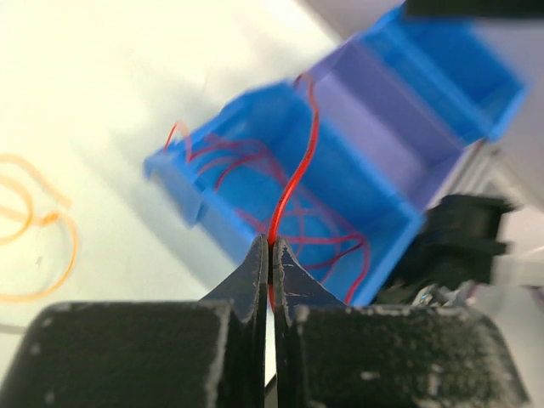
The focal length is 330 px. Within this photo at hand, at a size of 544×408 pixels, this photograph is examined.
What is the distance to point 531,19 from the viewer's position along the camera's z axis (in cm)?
18.5

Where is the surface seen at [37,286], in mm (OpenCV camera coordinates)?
(-221, 74, 307)

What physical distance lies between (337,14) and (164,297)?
0.567 m

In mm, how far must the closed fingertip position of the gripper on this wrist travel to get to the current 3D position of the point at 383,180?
224

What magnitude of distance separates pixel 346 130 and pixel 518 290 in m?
0.352

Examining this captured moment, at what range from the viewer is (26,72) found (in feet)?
1.210

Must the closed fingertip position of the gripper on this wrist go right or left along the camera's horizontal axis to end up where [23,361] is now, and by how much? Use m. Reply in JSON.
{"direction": "left", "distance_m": 0.022}

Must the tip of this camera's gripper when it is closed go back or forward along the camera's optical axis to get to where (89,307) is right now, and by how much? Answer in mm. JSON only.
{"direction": "back", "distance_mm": 115}

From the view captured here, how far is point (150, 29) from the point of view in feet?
1.445

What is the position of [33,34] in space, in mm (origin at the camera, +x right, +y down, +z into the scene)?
(-283, -202, 386)

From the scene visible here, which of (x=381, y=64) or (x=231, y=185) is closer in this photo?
(x=231, y=185)

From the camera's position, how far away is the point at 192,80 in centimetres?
43.5

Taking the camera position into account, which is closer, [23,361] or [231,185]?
[23,361]

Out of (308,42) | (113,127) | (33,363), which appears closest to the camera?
(33,363)

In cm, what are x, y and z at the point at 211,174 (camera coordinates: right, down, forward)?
(-7.6, -3.8, 39.4)

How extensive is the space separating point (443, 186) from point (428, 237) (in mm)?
122

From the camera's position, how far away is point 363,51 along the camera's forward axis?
457 mm

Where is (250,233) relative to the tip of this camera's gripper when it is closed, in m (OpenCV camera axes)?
(-0.018, 0.004, 0.123)

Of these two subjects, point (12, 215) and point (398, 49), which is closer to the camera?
point (12, 215)

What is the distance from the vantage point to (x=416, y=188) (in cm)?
49.3

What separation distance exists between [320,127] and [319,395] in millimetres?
327

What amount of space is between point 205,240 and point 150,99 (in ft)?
0.617

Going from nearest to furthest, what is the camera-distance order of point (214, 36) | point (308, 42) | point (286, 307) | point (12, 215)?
point (286, 307), point (12, 215), point (214, 36), point (308, 42)

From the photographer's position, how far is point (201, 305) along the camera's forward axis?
0.114 ft

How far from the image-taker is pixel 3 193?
32.3cm

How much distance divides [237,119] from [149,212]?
0.148m

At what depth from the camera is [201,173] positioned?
0.390 metres
